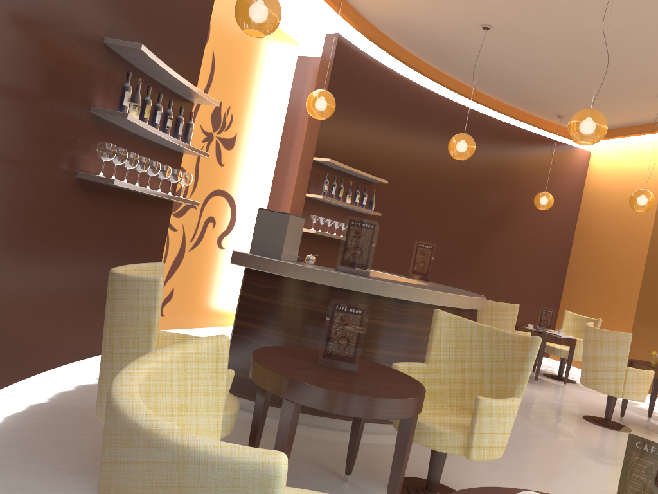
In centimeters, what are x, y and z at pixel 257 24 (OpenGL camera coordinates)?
(-44, 138, -354)

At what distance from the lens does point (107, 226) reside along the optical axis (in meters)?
4.11

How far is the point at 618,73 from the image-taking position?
6.87 m

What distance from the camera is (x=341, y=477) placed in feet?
10.6

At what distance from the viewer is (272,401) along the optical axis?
398cm

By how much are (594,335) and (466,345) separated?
10.3 feet

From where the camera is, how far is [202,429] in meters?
1.26

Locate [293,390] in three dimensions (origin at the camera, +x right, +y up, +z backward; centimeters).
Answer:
(-15, -61, -244)

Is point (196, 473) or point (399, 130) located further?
point (399, 130)

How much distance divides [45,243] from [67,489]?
1.52 metres

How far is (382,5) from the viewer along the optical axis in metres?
6.34

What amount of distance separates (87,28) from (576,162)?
8.70 m

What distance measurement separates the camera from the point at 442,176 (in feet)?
28.6

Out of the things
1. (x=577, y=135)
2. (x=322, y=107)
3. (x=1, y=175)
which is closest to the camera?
(x=1, y=175)

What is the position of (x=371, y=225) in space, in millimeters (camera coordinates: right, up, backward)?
(309, 158, -4189)

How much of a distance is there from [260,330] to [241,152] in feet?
11.1

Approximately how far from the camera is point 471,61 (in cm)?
746

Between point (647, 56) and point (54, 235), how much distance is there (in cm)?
622

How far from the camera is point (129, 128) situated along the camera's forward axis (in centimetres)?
404

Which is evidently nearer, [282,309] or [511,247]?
[282,309]

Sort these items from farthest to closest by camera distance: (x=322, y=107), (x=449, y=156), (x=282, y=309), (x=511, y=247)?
(x=511, y=247)
(x=449, y=156)
(x=322, y=107)
(x=282, y=309)

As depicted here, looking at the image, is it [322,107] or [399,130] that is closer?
[322,107]

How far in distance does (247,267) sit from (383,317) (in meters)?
1.02
